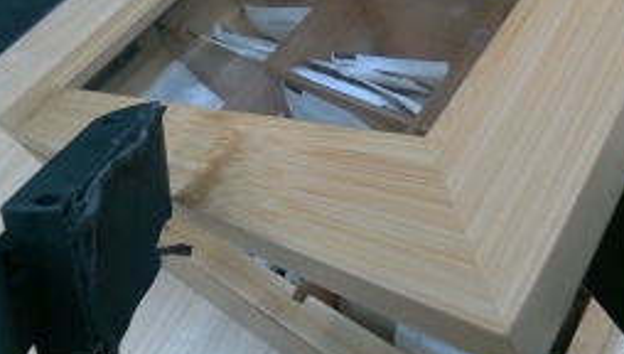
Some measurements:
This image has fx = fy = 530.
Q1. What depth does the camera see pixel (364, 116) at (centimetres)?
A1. 19 cm.

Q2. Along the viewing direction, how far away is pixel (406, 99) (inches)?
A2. 8 in.

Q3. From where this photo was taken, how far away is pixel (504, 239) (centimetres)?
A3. 6 cm.

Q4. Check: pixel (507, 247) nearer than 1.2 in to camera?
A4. No.

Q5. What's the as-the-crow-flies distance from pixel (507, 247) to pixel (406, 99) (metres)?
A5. 0.15 m.

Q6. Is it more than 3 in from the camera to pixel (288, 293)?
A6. Yes.

